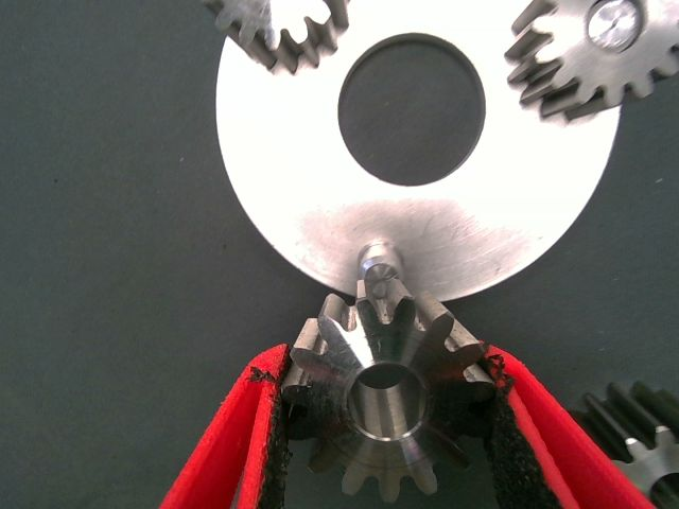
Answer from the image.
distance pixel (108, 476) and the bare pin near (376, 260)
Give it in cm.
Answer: 17 centimeters
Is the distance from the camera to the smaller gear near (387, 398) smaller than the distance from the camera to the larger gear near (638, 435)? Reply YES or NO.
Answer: YES
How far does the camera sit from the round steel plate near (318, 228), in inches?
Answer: 6 inches
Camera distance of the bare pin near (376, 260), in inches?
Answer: 5 inches
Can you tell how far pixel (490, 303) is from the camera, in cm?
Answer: 16 centimeters
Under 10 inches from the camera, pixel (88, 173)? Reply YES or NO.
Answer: YES
